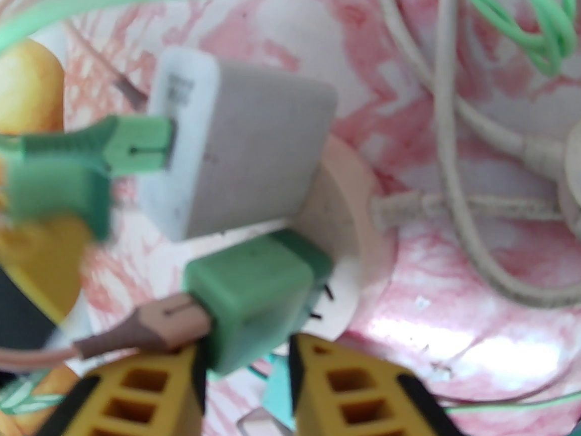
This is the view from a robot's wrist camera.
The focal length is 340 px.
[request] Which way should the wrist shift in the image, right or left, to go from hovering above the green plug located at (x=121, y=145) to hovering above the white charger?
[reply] right
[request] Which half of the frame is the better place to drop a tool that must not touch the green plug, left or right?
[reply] right
